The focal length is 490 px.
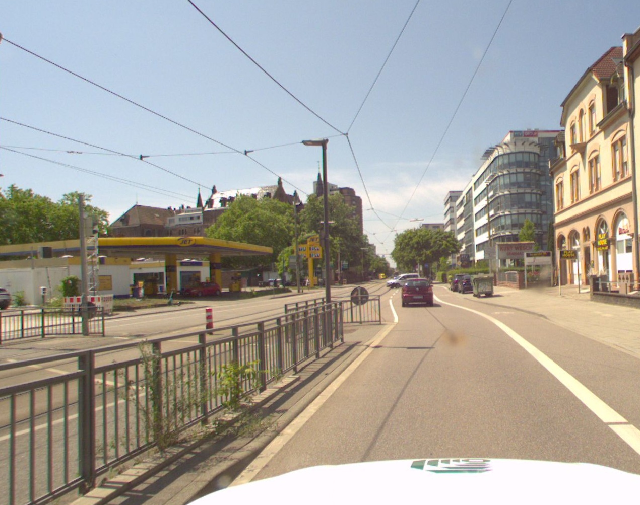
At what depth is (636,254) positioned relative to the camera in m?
20.4

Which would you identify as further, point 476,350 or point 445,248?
point 445,248

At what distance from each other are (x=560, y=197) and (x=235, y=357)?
34568 mm

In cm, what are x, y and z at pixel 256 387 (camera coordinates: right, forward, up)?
(-71, 642, -167)

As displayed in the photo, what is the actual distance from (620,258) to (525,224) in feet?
148

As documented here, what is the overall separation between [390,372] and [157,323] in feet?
52.6

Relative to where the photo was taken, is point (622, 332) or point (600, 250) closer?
point (622, 332)

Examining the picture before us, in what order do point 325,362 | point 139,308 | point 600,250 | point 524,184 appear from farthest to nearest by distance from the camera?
point 524,184
point 139,308
point 600,250
point 325,362

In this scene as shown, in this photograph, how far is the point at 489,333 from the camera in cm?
1160

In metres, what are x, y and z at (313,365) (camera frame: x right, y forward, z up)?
(-0.04, 8.33, -1.85)

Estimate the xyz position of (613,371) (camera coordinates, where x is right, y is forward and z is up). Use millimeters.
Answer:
(4316, 6388, -1749)

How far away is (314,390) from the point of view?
6481 mm

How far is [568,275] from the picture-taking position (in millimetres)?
32370

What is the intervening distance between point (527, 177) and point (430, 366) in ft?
244

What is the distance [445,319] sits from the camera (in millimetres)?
15934

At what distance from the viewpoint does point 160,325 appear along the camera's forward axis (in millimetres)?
20821

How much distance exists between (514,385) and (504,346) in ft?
11.3

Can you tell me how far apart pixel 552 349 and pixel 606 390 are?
10.5 feet

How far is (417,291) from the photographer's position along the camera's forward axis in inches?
932

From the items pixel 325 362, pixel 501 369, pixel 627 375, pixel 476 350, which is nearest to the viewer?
pixel 627 375

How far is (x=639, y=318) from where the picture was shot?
12.0 m

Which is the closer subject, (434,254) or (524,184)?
(524,184)

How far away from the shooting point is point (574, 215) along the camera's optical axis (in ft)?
98.1
